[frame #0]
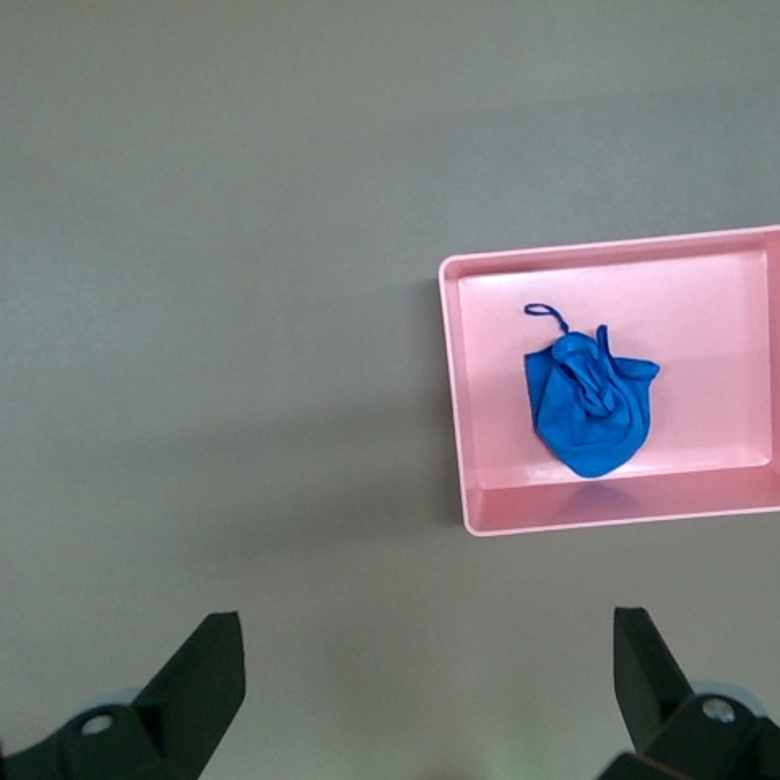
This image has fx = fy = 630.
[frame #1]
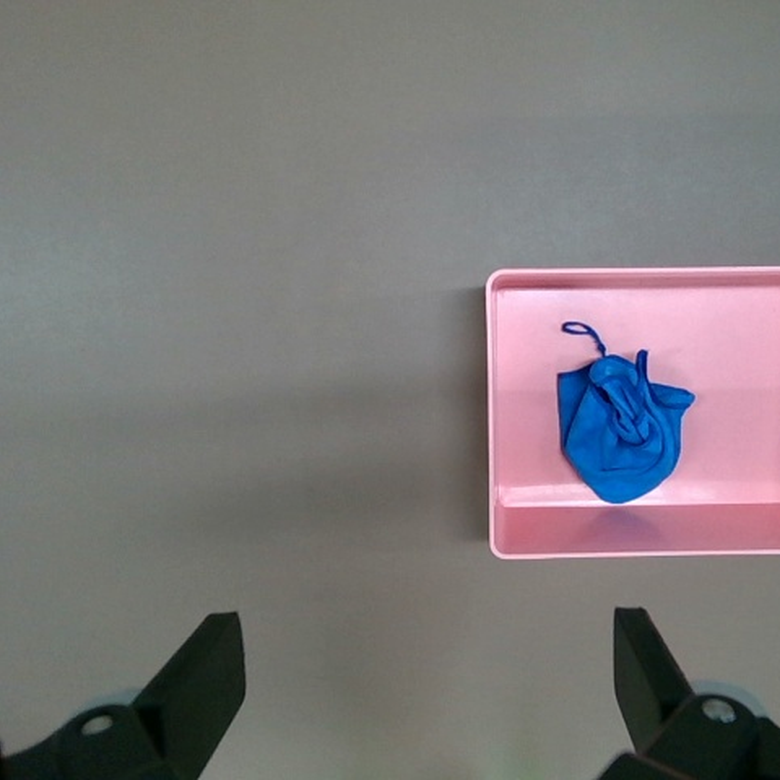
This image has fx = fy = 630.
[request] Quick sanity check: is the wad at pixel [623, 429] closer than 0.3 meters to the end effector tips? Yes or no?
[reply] no
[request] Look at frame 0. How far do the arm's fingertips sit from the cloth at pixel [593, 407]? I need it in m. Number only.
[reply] 0.437
